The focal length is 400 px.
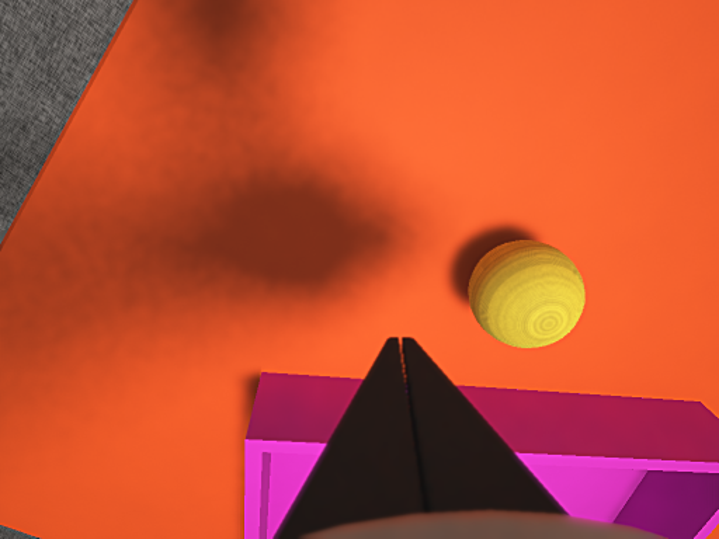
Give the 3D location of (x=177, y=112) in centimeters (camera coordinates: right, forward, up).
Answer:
(-6.5, 14.3, 5.6)

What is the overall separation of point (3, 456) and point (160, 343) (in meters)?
0.12

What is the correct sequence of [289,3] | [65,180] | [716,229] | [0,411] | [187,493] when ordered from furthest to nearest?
1. [187,493]
2. [0,411]
3. [716,229]
4. [65,180]
5. [289,3]

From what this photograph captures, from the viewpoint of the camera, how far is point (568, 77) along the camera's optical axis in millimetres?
144

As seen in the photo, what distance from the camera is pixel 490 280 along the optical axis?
5.82 inches

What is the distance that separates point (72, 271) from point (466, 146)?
0.559 ft

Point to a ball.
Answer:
(527, 294)

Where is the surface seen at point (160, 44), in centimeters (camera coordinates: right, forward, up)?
(-6.6, 13.3, 7.5)

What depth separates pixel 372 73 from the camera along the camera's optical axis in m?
0.14

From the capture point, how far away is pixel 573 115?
0.493ft

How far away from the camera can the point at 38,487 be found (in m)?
0.23

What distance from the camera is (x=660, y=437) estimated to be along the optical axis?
19.5 centimetres

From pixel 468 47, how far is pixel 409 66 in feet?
0.07

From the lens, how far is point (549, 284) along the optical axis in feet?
0.46

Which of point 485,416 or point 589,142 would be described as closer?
point 589,142

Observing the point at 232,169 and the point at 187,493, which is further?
the point at 187,493

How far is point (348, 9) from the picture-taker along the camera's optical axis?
13.1cm

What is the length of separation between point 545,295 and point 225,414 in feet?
0.55
